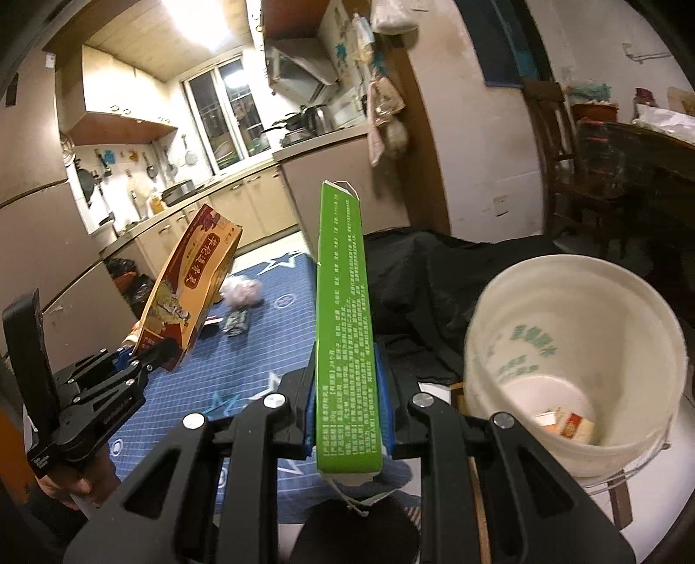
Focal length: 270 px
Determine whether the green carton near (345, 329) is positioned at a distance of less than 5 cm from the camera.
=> no
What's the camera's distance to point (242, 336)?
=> Point (242, 336) sits about 41.3 cm away.
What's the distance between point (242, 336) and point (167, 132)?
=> Best guess: 301.9 cm.
